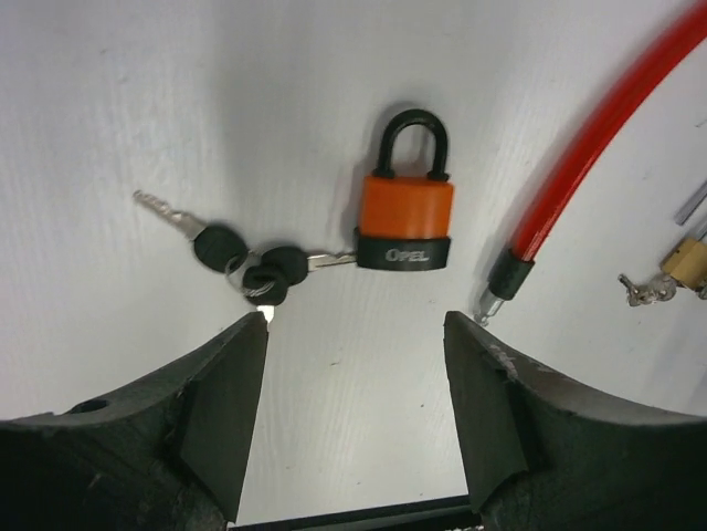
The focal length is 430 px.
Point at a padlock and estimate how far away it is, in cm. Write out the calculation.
Location: (405, 210)
Edges: (401, 270), (411, 110)
Size in pixels = √((411 − 401)² + (270 − 110)²) = 160 px
Physical size ≈ 7.1 cm
Distance from the camera = focal length × physical size ÷ size in pixels = 430 × 7.1 ÷ 160 = 19.1 cm
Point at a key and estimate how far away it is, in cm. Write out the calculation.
Location: (219, 248)
Edges: (135, 192), (242, 263)
Size in pixels = √((242 − 135)² + (263 − 192)²) = 128 px
Physical size ≈ 5.5 cm
Distance from the camera = focal length × physical size ÷ size in pixels = 430 × 5.5 ÷ 128 = 18.5 cm
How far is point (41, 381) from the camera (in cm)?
21.6
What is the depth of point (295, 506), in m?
0.311
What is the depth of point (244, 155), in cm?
18.6
